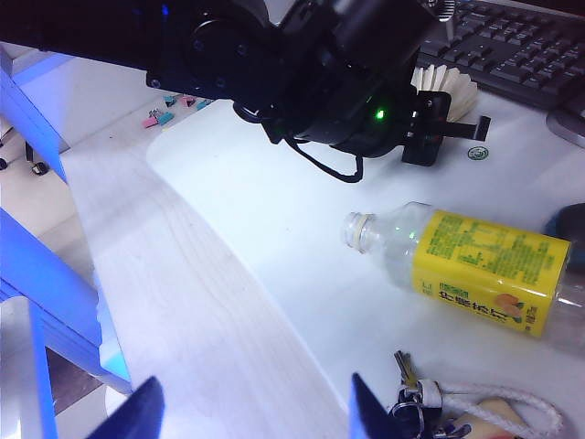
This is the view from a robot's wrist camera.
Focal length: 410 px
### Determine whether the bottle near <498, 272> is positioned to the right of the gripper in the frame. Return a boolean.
true

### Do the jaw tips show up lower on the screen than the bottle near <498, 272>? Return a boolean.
true

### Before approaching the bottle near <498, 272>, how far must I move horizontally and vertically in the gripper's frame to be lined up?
12.9 centimetres to the right and 8.0 centimetres down

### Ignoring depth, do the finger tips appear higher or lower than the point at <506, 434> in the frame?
higher

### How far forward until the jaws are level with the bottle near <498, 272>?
14.1 centimetres

